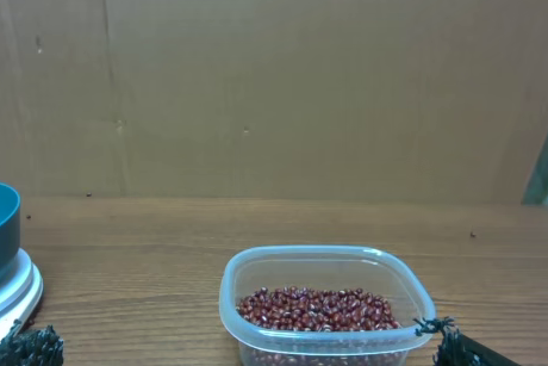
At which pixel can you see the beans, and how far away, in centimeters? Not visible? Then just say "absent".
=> column 316, row 309, 32.2 cm
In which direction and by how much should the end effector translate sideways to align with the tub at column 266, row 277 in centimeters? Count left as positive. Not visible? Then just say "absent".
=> -1.3
